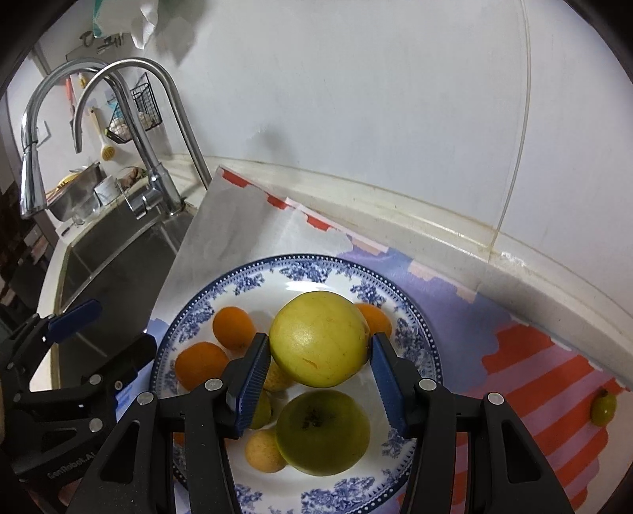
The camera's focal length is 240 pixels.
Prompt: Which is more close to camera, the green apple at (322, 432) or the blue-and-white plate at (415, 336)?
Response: green apple

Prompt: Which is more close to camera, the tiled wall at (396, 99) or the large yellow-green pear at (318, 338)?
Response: large yellow-green pear

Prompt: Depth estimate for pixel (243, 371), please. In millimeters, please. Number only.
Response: 84

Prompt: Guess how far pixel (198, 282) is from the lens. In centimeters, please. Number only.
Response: 21.5

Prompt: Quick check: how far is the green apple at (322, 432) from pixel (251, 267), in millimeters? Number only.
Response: 162

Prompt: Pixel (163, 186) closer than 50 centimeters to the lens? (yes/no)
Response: Yes

